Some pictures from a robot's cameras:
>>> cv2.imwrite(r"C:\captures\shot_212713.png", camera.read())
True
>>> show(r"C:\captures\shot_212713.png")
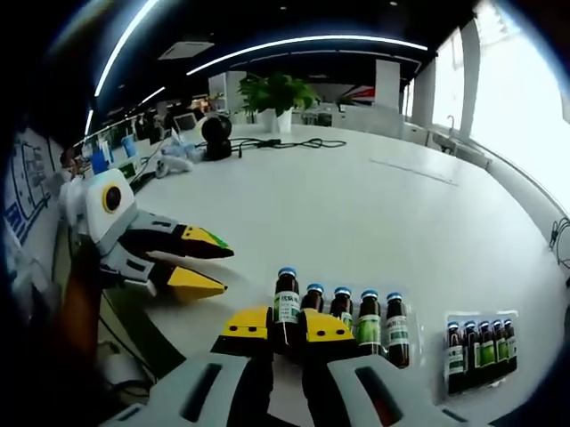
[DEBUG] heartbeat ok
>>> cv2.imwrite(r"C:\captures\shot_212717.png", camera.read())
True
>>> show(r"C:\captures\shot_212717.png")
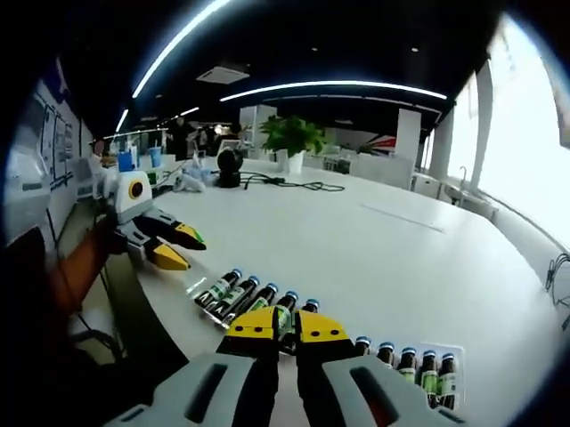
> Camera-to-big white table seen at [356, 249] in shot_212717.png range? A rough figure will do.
about 323 mm
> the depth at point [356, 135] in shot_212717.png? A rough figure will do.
about 5249 mm
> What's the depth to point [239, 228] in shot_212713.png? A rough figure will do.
about 252 mm
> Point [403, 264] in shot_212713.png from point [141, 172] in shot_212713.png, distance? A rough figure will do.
about 808 mm
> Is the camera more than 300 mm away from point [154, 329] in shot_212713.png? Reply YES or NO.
NO
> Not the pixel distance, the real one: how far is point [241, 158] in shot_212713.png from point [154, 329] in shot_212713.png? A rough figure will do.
about 485 mm
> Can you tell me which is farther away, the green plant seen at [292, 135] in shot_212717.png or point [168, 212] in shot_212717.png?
the green plant seen at [292, 135] in shot_212717.png
